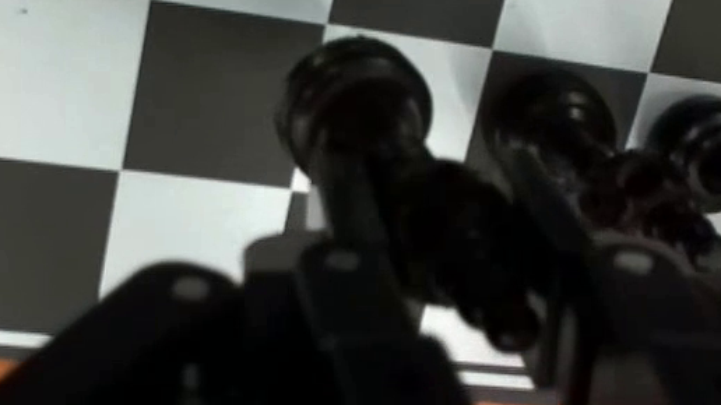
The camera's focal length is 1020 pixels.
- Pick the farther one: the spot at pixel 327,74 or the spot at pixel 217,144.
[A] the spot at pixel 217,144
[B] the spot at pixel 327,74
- [A] the spot at pixel 217,144
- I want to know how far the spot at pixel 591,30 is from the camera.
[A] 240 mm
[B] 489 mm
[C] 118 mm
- [A] 240 mm
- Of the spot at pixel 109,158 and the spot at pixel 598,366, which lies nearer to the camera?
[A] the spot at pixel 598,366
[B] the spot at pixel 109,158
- [A] the spot at pixel 598,366
